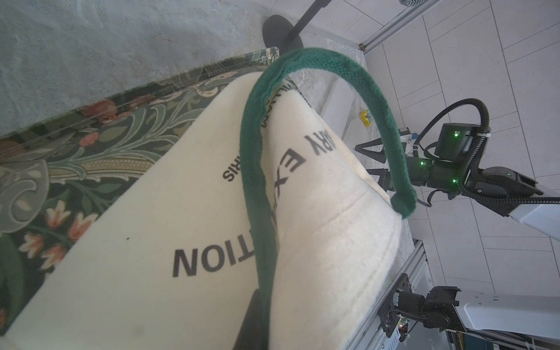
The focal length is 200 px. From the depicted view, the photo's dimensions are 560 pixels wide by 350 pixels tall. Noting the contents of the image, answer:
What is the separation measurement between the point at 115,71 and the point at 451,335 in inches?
47.82

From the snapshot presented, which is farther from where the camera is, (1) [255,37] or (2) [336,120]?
(2) [336,120]

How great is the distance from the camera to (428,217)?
768 millimetres

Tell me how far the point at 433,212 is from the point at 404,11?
2.186ft

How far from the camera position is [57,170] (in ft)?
0.518

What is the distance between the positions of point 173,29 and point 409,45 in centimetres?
76.5

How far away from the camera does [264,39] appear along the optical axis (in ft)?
1.360

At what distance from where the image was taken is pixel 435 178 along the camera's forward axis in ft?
1.388

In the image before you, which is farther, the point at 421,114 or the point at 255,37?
the point at 421,114

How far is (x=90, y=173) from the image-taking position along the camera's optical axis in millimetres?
164

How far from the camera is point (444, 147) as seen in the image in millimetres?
406

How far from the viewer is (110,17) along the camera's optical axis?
0.252 meters

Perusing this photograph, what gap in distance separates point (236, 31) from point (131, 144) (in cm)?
31.5

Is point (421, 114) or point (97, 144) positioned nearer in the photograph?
point (97, 144)

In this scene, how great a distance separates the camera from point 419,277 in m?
0.730

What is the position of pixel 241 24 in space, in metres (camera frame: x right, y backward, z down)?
(-0.061, -0.385, -0.294)

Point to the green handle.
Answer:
[257,169]

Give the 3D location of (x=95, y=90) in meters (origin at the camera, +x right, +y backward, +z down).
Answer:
(-0.208, -0.230, -0.103)
